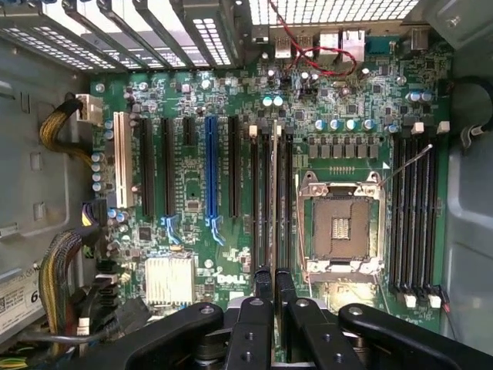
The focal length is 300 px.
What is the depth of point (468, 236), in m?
0.237
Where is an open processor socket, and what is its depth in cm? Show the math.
Pixel: (340, 227)
Edge pixels: (341, 182), (341, 278)
Span in pixels = 278 - 182 = 96 px
Actual span ≈ 8.6 cm
Distance from the camera = focal length · actual span / span in pixels = 300 · 8.6 / 96 = 26.9 cm
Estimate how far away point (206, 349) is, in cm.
9.6
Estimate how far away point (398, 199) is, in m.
0.264
